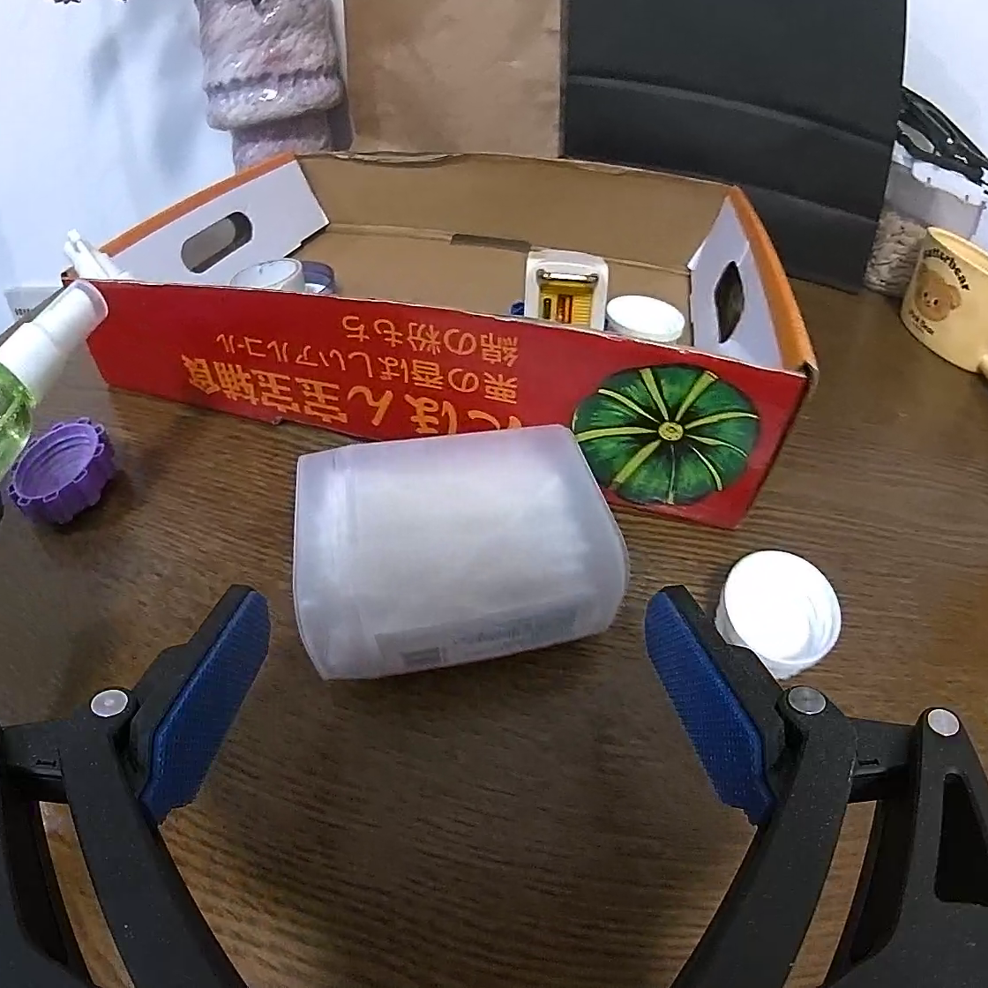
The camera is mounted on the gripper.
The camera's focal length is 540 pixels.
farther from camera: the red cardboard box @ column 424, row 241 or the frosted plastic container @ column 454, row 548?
The red cardboard box.
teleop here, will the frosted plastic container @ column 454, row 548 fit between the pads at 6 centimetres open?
No.
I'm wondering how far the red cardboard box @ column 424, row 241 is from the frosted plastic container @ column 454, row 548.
29.8 centimetres.
